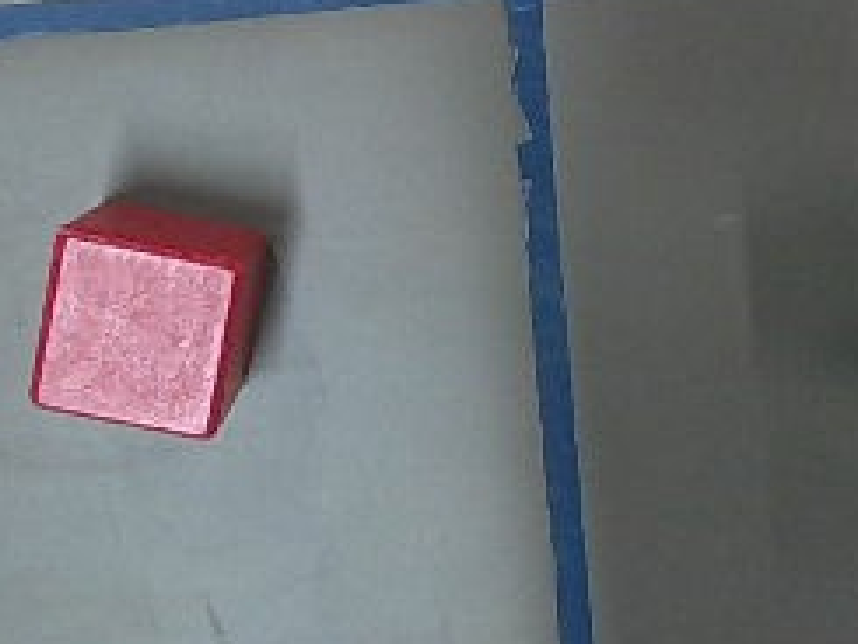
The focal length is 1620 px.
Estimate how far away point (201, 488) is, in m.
0.474
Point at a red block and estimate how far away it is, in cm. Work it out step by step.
Pixel: (155, 292)
Edge pixels: (47, 296), (250, 337)
Apparent span = √((250 − 47)² + (337 − 296)²) = 207 px
True span ≈ 5.3 cm
Depth = focal length × true span ÷ apparent span = 1620 × 5.3 ÷ 207 = 41.5 cm
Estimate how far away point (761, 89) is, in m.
0.448
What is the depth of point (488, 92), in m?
0.452
